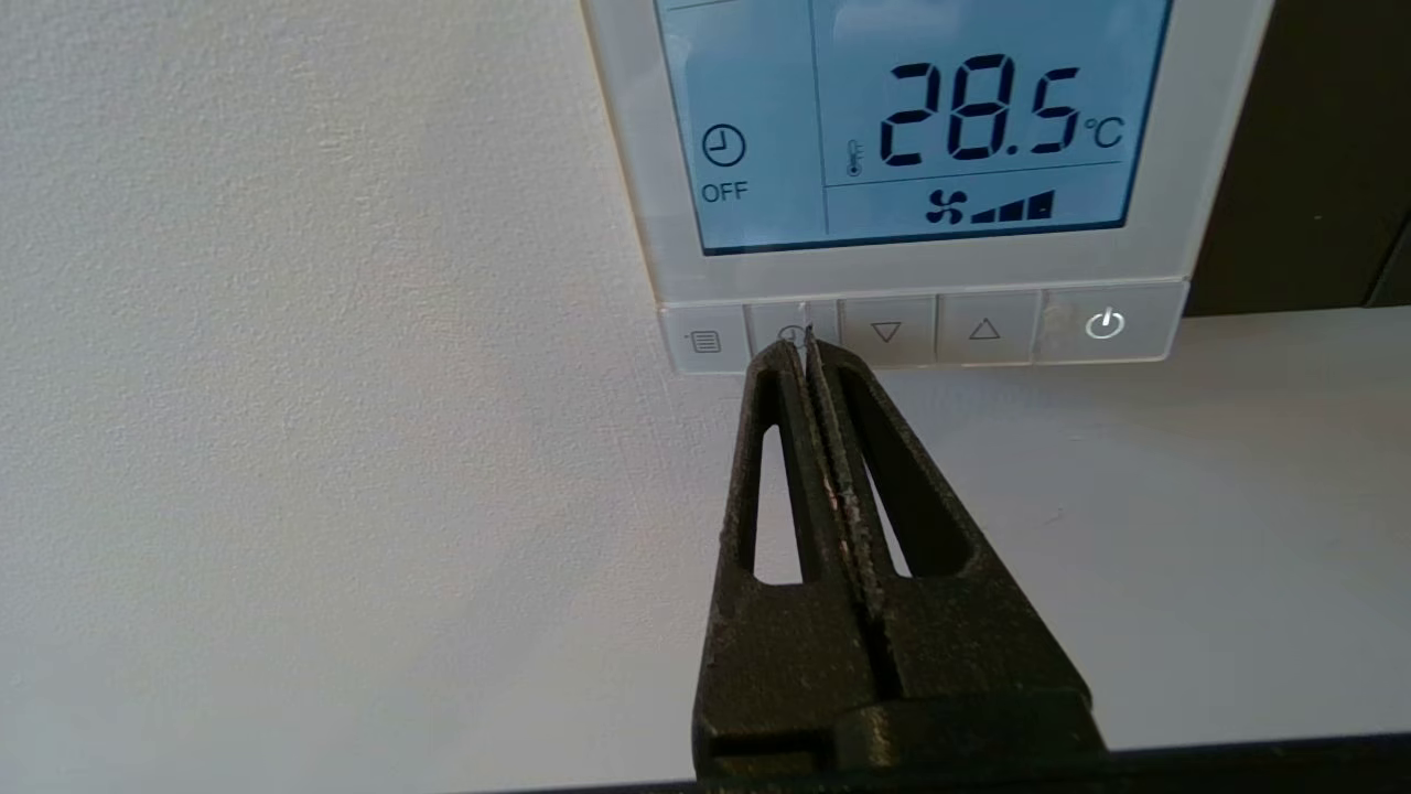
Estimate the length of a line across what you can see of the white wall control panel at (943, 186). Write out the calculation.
Actual size ≈ 8.6 cm
Opposite edges: (627, 186), (1218, 186)
Size in the image = 1218 − 627 = 591 px
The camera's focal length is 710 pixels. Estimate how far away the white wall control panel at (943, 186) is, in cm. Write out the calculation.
Distance from the camera = focal length × actual size ÷ size in the image = 710 × 8.6 ÷ 591 = 10.3 cm
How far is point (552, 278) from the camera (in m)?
0.15
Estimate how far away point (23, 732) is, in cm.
29.4
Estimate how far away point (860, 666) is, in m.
0.07
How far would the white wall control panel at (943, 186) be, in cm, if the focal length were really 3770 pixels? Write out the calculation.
Distance from the camera = focal length × actual size ÷ size in the image = 3770 × 8.6 ÷ 591 = 54.9 cm
